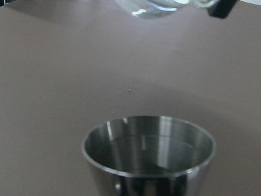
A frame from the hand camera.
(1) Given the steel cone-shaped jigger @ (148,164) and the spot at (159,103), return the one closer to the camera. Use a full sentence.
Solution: In the depth comparison of the steel cone-shaped jigger @ (148,164) and the spot at (159,103), the closer one is the steel cone-shaped jigger @ (148,164).
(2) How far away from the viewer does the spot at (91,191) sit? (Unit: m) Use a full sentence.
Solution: The range from the camera to the spot at (91,191) is 0.388 m.
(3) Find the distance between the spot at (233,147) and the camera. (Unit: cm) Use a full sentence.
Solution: Seen from the camera, the spot at (233,147) lies at a depth of 49.1 cm.
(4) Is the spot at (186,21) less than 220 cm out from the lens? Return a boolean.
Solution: true
